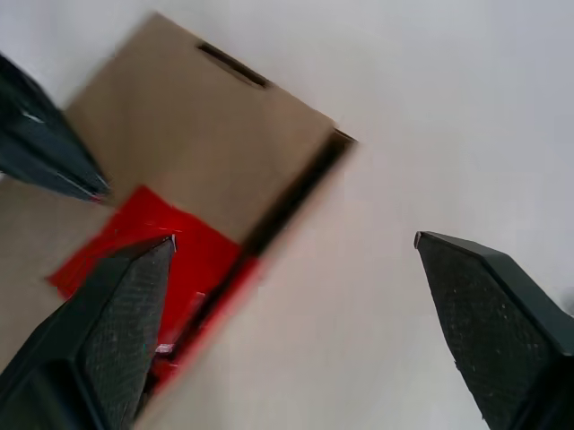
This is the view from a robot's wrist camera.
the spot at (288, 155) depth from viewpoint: 121 mm
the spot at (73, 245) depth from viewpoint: 120 mm
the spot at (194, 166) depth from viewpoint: 124 mm
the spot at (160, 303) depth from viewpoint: 91 mm
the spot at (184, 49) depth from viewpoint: 137 mm
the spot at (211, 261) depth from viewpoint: 114 mm
